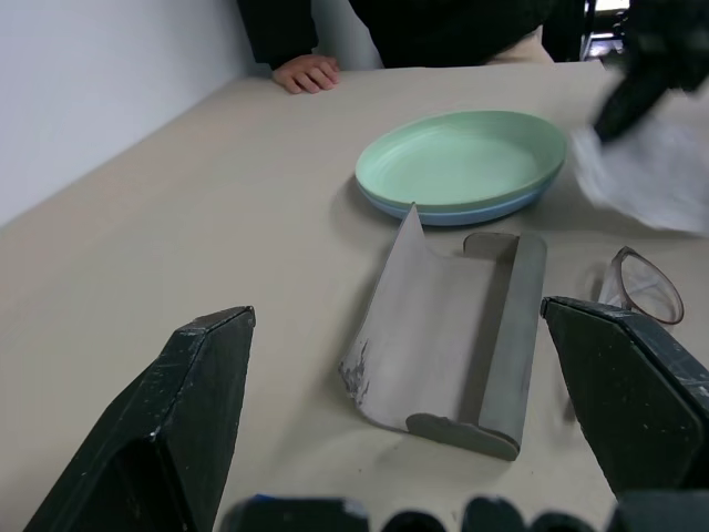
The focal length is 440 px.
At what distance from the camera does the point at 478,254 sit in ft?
1.068

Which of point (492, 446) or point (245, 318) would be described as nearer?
point (245, 318)

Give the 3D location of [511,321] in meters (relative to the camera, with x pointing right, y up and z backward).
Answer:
(0.094, -0.032, -0.262)

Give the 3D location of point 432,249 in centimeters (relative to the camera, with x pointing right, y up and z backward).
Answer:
(6.2, 1.4, -34.3)

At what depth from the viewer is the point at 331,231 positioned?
38.5 centimetres

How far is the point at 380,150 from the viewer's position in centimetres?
45.2

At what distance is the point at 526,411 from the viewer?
23.3 cm

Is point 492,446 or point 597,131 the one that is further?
point 597,131

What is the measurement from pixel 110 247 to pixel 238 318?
1.328 ft

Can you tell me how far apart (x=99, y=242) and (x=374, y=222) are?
11.36 inches

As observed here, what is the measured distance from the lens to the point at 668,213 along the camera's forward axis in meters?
0.294

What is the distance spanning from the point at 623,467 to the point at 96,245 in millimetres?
484

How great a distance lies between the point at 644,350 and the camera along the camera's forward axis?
0.071 meters

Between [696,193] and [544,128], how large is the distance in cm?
14.6

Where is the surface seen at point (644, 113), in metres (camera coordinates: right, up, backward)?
(0.192, 0.102, -0.285)

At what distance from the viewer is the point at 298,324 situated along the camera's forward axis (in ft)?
1.024

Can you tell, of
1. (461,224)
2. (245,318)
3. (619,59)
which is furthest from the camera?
(461,224)

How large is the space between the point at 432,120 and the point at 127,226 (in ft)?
1.136

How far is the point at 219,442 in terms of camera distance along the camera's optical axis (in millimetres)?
77

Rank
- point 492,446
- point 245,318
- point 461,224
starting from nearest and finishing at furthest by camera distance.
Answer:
point 245,318
point 492,446
point 461,224

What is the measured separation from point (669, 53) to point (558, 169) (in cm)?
11.0

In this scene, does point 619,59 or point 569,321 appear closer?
point 569,321

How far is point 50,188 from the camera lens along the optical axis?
2.050ft
